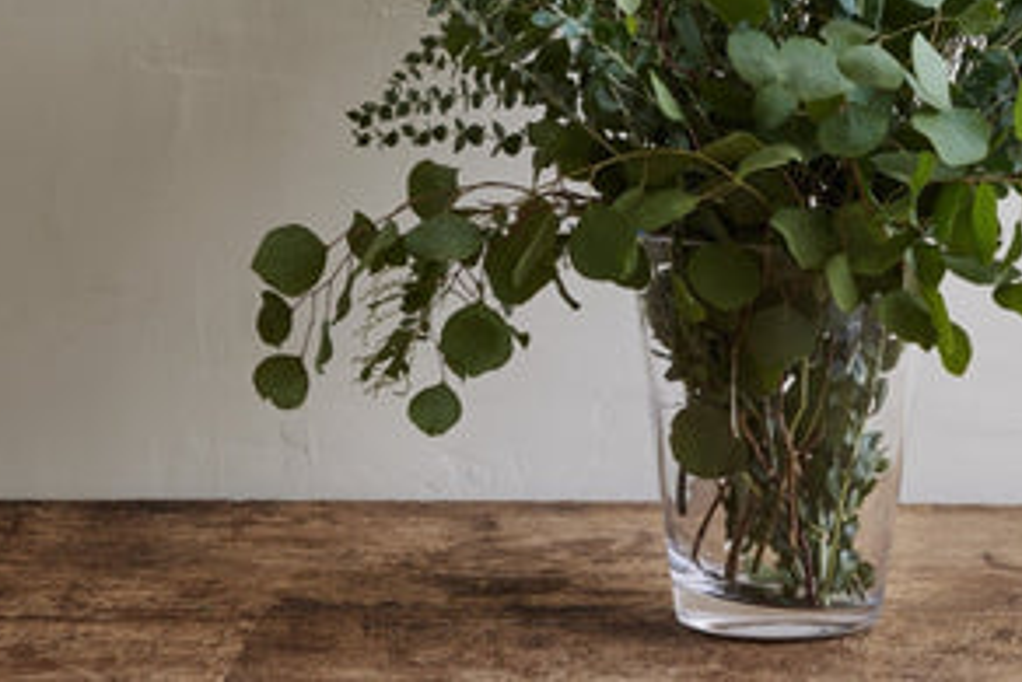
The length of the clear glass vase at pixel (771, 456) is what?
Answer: 0.7 feet
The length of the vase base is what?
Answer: 0.4 feet
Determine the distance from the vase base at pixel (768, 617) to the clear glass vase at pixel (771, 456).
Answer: 0.3 feet
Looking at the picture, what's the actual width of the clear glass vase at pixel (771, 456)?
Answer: 0.4 feet
